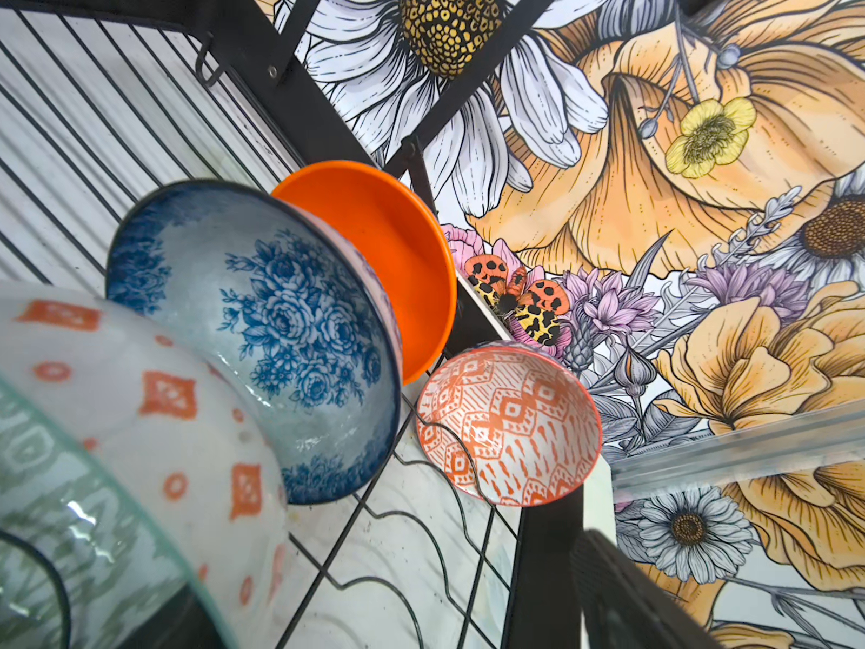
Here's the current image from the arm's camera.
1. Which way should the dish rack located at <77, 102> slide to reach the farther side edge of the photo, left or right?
Right
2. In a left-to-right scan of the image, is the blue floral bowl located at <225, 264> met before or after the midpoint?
Before
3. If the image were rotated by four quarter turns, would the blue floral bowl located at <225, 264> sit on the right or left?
Left
